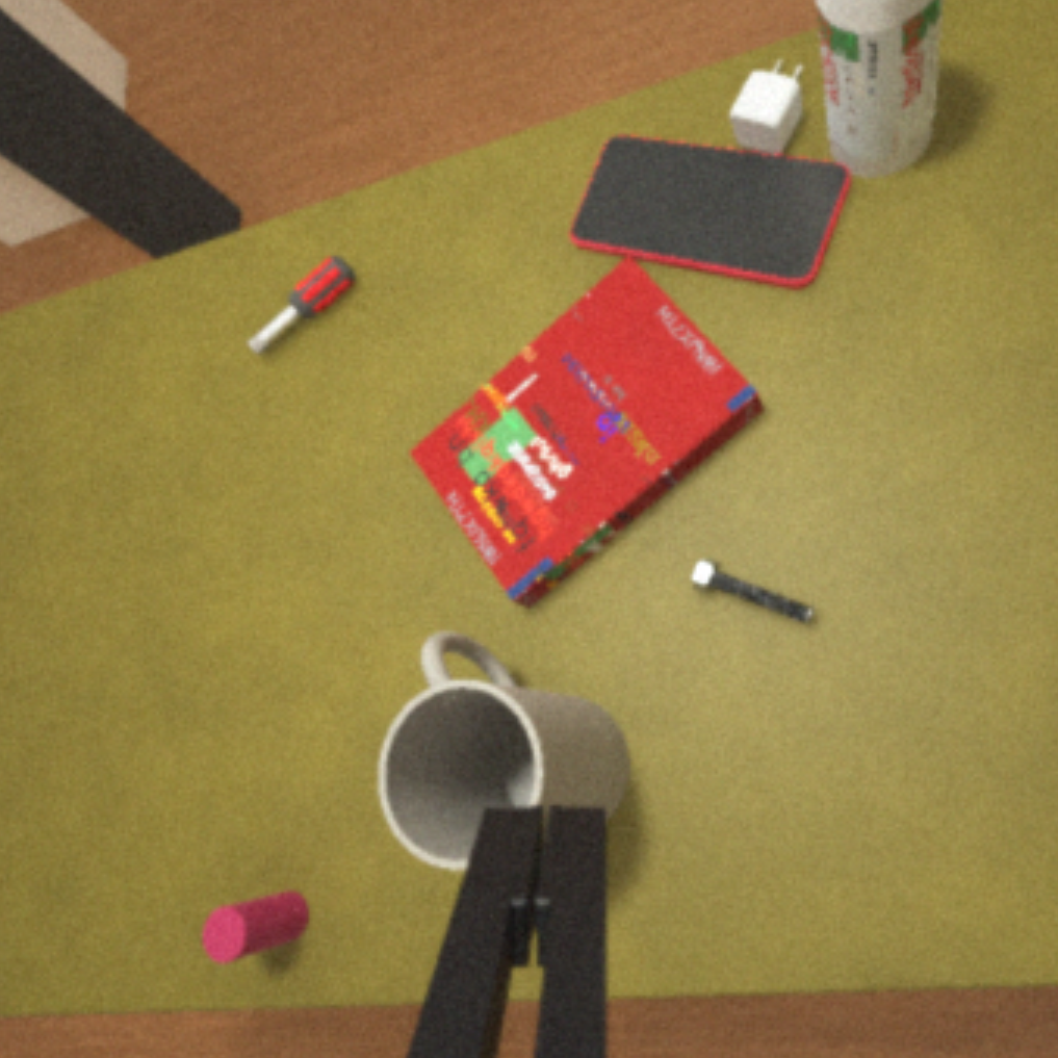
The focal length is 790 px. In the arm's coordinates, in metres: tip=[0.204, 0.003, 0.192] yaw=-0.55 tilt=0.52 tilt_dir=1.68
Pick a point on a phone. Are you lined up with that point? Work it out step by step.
Phone: pixel (713, 210)
Spot straight below the gripper: (771, 772)
Offset right in the picture ≈ -0.019 m
Offset up in the picture ≈ 0.314 m
Picture right, in the arm's axes = (cos(yaw), sin(yaw)) = (cos(-0.55), sin(-0.55)) = (0.853, -0.523)
Picture up, in the arm's axes = (-sin(yaw), cos(yaw)) = (0.523, 0.853)
Move = offset right * picture right + offset up * picture up = -0.019 * (0.853, -0.523) + 0.314 * (0.523, 0.853) = (0.148, 0.278) m
Target = tip + move = (0.204, 0.003) + (0.148, 0.278) = (0.352, 0.281) m
Distance to move = sqrt(0.148^2 + 0.278^2) = 0.315 m
Lined up (within 0.02 m)? 0.315 >= 0.02, so no
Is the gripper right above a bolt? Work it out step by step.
Bolt: pixel (747, 591)
Spot straight below the gripper: (771, 772)
Offset right in the picture ≈ -0.007 m
Offset up in the picture ≈ 0.090 m
Picture right, in the arm's axes = (cos(yaw), sin(yaw)) = (cos(-0.55), sin(-0.55)) = (0.853, -0.523)
Picture up, in the arm's axes = (-sin(yaw), cos(yaw)) = (0.523, 0.853)
Move = offset right * picture right + offset up * picture up = -0.007 * (0.853, -0.523) + 0.090 * (0.523, 0.853) = (0.041, 0.080) m
Target = tip + move = (0.204, 0.003) + (0.041, 0.080) = (0.245, 0.083) m
Distance to move = sqrt(0.041^2 + 0.080^2) = 0.090 m
Lined up (within 0.02 m)? 0.090 >= 0.02, so no
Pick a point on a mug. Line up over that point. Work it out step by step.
Mug: pixel (491, 753)
Spot straight below the gripper: (771, 772)
Offset right in the picture ≈ -0.144 m
Offset up in the picture ≈ 0.010 m
Picture right, in the arm's axes = (cos(yaw), sin(yaw)) = (cos(-0.55), sin(-0.55)) = (0.853, -0.523)
Picture up, in the arm's axes = (-sin(yaw), cos(yaw)) = (0.523, 0.853)
Move = offset right * picture right + offset up * picture up = -0.144 * (0.853, -0.523) + 0.010 * (0.523, 0.853) = (-0.118, 0.084) m
Target = tip + move = (0.204, 0.003) + (-0.118, 0.084) = (0.086, 0.087) m
Distance to move = sqrt((-0.118)^2 + 0.084^2) = 0.145 m
Lined up already (within 0.02 m)? 0.145 >= 0.02, so no
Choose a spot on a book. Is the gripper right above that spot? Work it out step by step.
Book: pixel (585, 432)
Spot straight below the gripper: (771, 772)
Offset right in the picture ≈ -0.091 m
Offset up in the picture ≈ 0.182 m
Picture right, in the arm's axes = (cos(yaw), sin(yaw)) = (cos(-0.55), sin(-0.55)) = (0.853, -0.523)
Picture up, in the arm's axes = (-sin(yaw), cos(yaw)) = (0.523, 0.853)
Move = offset right * picture right + offset up * picture up = -0.091 * (0.853, -0.523) + 0.182 * (0.523, 0.853) = (0.018, 0.203) m
Target = tip + move = (0.204, 0.003) + (0.018, 0.203) = (0.222, 0.206) m
Distance to move = sqrt(0.018^2 + 0.203^2) = 0.204 m
Lined up (within 0.02 m)? 0.204 >= 0.02, so no
